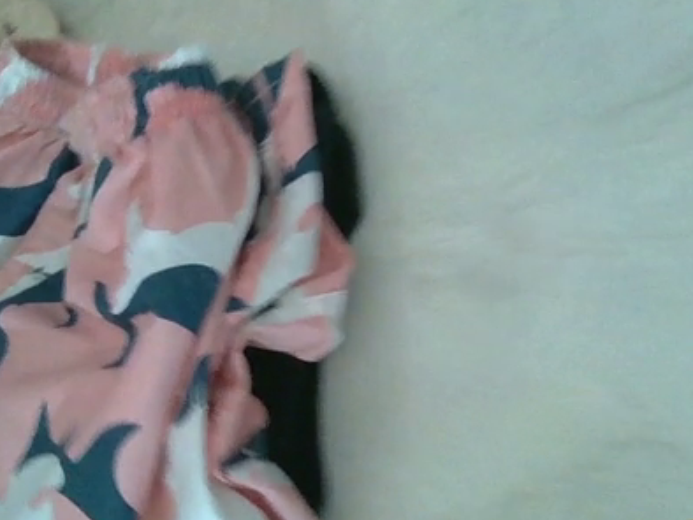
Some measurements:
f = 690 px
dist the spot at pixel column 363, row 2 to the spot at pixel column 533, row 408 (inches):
8.1
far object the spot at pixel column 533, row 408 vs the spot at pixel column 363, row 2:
spot at pixel column 363, row 2
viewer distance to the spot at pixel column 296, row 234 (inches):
10.3
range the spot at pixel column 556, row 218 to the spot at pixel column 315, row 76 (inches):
4.9
